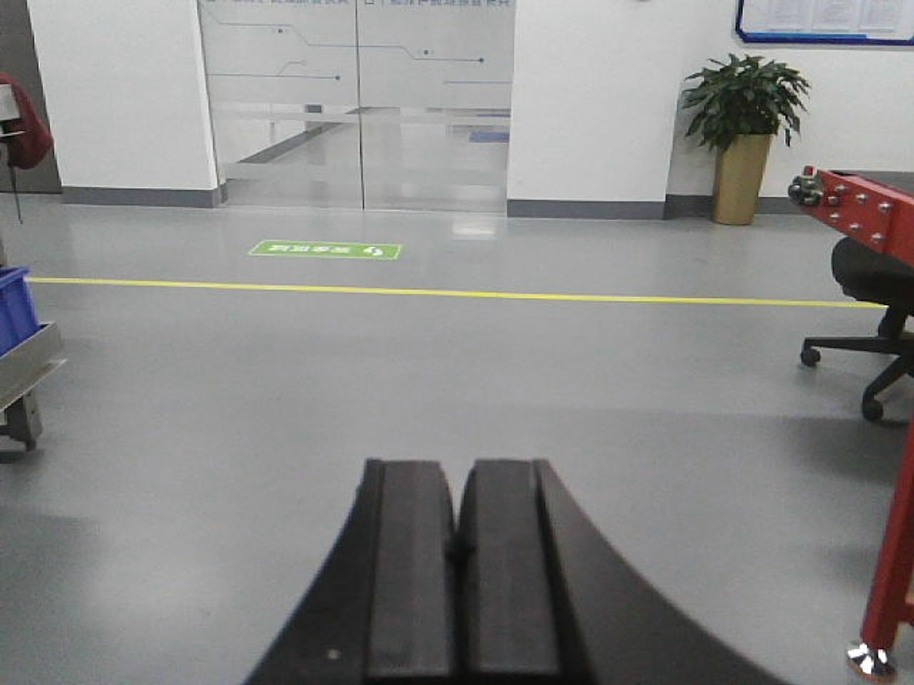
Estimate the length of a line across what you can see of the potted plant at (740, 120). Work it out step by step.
Actual span ≈ 92.4 cm
Edge pixels: (720, 221), (753, 56)
Span in the image = √((753 − 720)² + (221 − 56)²) = 168 px
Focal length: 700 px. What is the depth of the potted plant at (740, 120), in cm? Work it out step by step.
Distance from the camera = focal length × actual span ÷ span in the image = 700 × 92.4 ÷ 168 = 385.0 cm
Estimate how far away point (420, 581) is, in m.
0.09
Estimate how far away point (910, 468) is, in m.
1.13
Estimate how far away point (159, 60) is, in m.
4.16
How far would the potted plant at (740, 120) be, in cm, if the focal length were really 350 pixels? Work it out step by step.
Distance from the camera = focal length × actual span ÷ span in the image = 350 × 92.4 ÷ 168 = 192.5 cm
